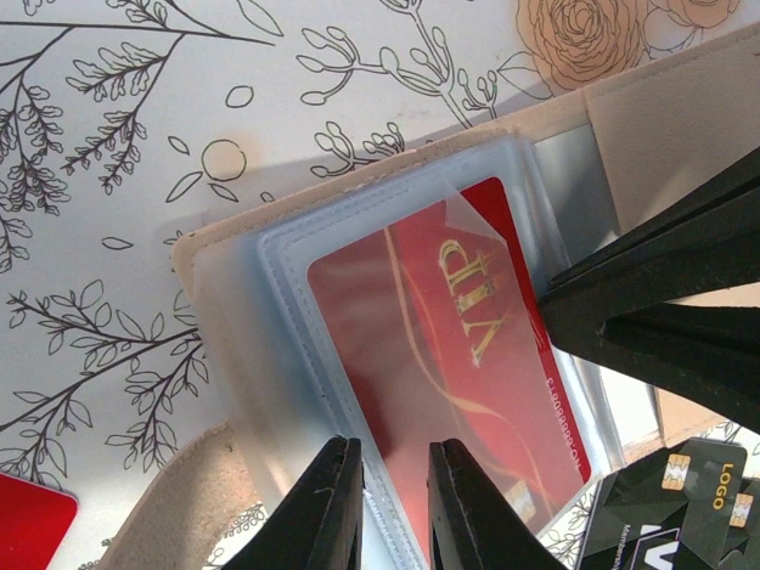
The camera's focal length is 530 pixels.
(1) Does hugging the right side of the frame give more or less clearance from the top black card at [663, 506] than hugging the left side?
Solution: less
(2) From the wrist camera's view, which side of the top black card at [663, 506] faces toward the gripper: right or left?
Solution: left
